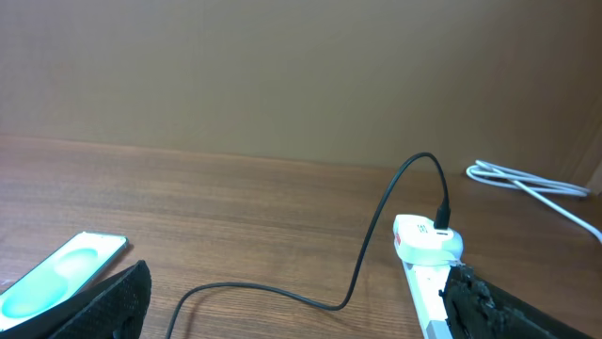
- How far must the arm move sideways so the gripper is aligned with the phone at x=70, y=268? Report lengths in inches. Answer in JSON. Positive means right.
- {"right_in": -9.7}
- Say the depth of the phone at x=70, y=268. Report lengths in inches. Answer in JSON.
- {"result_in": 12.8}
